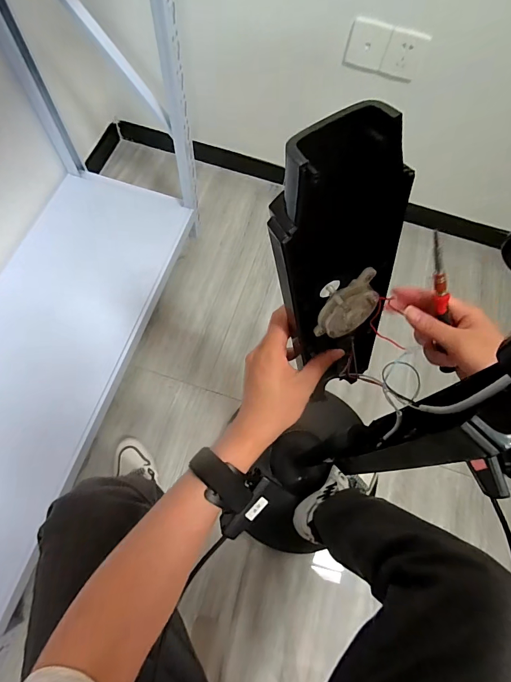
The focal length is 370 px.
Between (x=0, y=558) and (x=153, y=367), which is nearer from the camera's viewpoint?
(x=0, y=558)

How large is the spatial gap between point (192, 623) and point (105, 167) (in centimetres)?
139.4

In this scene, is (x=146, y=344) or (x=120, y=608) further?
(x=146, y=344)

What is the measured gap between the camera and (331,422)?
0.990 m

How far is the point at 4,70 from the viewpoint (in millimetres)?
822

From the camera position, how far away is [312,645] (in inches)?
32.78

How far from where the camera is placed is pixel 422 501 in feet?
3.082

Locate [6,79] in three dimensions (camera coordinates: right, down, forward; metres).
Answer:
(-0.569, -0.597, 0.838)

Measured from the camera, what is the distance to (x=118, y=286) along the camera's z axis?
1.046 m

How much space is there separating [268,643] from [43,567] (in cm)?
64.9

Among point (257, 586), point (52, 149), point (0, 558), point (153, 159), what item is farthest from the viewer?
point (153, 159)

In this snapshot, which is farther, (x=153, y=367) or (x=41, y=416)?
(x=153, y=367)

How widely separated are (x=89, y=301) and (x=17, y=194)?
0.352m

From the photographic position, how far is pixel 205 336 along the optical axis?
1.083 meters

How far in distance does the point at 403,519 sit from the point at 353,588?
380mm

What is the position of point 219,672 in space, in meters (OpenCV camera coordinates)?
(-0.080, 0.727, 0.795)

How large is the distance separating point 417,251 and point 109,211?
3.209 feet

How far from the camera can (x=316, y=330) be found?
31.9 cm

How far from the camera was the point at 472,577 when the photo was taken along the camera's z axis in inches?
16.58

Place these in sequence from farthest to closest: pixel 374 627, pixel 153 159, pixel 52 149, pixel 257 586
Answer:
pixel 153 159
pixel 52 149
pixel 257 586
pixel 374 627

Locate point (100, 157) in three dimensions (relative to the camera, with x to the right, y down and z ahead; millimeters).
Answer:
(-539, -634, 1269)

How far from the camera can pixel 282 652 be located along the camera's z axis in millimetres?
826

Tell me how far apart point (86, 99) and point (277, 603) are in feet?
4.791
